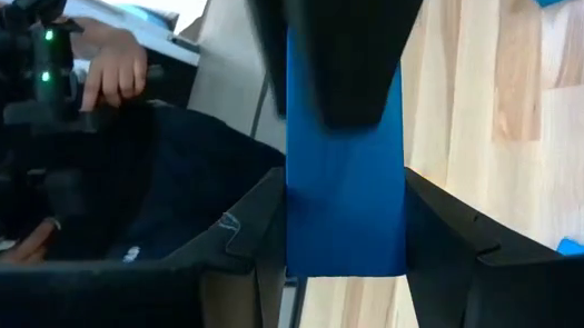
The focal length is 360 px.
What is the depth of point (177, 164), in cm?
71.9
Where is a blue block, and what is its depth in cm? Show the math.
Position in the image: (343, 200)
Opposite edges: (287, 153), (402, 153)
Size in pixels = 402 − 287 = 115 px
True size ≈ 2.8 cm
Depth = focal length × true size / size in pixels = 360 × 2.8 / 115 = 8.8 cm
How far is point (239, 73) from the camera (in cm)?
294.0
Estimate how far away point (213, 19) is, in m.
3.888
